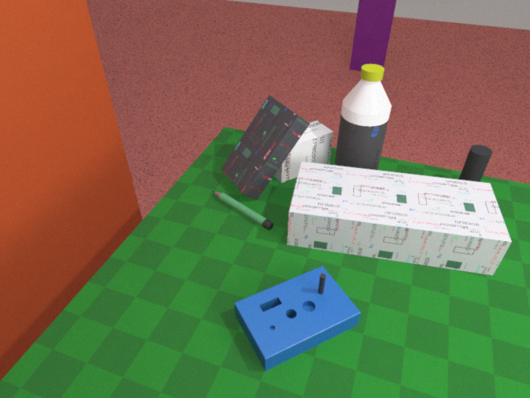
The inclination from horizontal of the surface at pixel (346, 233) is 90 deg.
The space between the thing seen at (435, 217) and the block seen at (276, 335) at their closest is 46 mm.
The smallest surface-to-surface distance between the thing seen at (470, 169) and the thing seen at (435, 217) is 46 mm.
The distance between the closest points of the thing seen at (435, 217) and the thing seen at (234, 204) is 23 mm.
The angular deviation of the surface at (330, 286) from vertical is 90 deg.
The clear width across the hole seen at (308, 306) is 14 mm.
